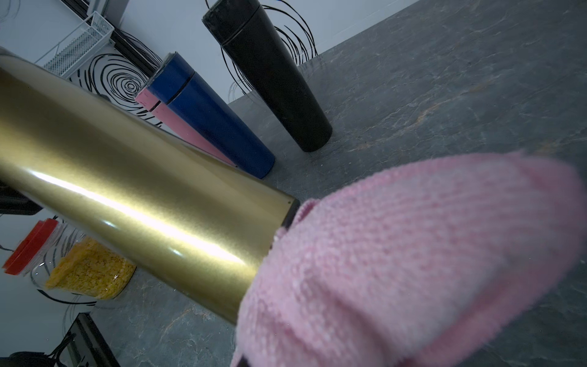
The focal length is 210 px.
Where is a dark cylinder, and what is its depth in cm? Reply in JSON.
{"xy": [237, 22], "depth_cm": 21.9}
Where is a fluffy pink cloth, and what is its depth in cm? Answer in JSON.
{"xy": [400, 245], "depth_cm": 4.6}
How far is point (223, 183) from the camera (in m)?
0.095
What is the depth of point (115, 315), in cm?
47.0
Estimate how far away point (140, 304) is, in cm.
42.8
